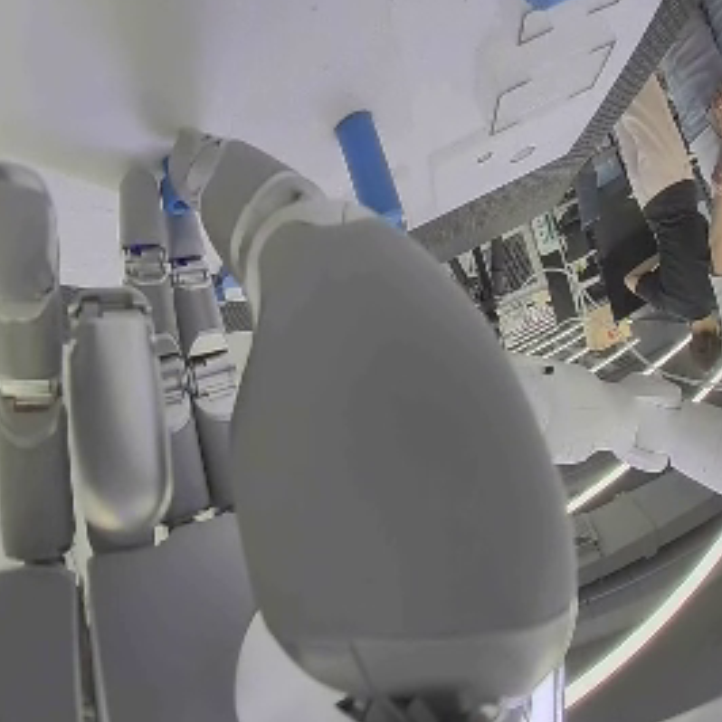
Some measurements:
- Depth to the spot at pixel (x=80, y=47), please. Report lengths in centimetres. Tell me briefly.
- Roughly 5.4 centimetres.
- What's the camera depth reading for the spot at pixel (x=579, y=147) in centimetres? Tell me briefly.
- The depth is 35.9 centimetres.
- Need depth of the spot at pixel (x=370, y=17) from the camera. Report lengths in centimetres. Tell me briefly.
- It's about 9.0 centimetres away.
